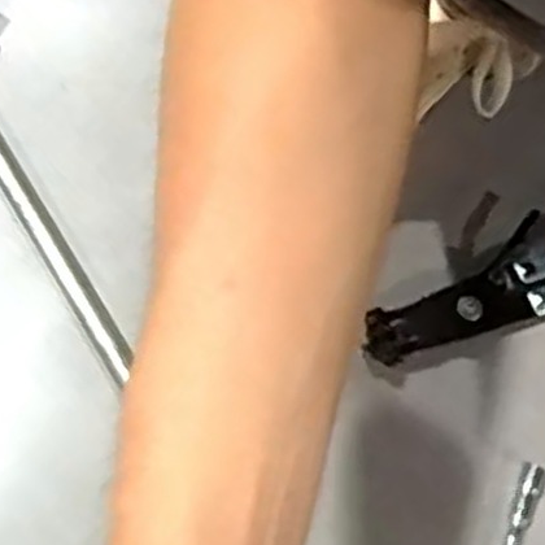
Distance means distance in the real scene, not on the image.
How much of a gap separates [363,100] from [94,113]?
29.1cm

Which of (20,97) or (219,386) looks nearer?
(219,386)

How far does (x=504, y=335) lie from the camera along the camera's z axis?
0.527 meters

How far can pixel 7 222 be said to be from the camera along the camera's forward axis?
51.9 centimetres

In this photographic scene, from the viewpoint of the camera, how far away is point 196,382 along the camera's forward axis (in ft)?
0.825

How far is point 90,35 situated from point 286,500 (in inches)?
14.78

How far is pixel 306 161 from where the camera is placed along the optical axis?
10.71 inches

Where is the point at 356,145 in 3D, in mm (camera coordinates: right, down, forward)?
(24, -37, 278)

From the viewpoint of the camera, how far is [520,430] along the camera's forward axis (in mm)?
520

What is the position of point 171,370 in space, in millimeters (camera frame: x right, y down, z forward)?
(-27, 26, 253)

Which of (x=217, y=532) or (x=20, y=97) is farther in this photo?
(x=20, y=97)

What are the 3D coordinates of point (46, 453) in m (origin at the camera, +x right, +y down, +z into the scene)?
(-0.120, 0.096, 0.497)

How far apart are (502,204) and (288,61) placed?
307 mm

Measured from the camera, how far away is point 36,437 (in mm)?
497

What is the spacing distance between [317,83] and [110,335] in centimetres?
25.3

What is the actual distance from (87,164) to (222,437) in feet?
1.020

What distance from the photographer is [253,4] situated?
0.282 meters

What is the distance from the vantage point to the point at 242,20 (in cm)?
28.2

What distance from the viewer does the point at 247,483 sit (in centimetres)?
24.7

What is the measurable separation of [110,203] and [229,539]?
308 millimetres
